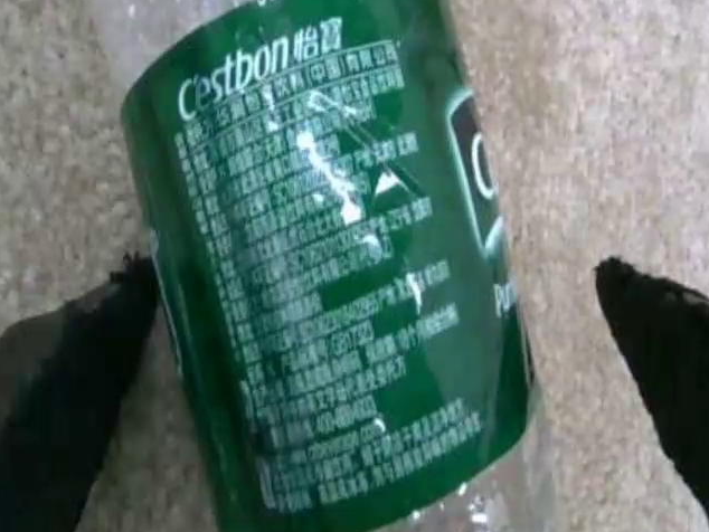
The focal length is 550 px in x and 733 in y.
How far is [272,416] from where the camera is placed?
0.092m

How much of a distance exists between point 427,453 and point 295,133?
4.6cm

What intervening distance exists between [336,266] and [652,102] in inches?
5.40

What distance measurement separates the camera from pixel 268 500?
0.094m

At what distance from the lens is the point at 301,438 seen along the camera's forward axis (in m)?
0.091

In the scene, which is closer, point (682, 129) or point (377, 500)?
point (377, 500)

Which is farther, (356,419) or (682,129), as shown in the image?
(682,129)

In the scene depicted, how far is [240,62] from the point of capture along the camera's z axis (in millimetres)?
88

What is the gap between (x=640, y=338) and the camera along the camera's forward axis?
0.366ft

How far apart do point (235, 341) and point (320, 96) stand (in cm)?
3.4

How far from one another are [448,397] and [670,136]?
12.5 centimetres

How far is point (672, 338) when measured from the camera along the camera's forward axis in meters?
0.102

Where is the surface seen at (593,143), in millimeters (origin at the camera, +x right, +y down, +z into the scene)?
(74, -29, 171)

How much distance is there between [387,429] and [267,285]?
2.7cm

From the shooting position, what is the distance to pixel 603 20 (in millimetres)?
180

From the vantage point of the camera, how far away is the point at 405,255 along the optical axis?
0.091 meters

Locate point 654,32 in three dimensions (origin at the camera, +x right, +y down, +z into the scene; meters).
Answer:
(0.099, -0.058, 0.182)

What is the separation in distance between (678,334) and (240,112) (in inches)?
3.29

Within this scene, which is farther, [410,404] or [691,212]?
[691,212]

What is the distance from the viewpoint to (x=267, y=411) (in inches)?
3.64

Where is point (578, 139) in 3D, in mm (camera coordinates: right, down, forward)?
(69, -29, 169)
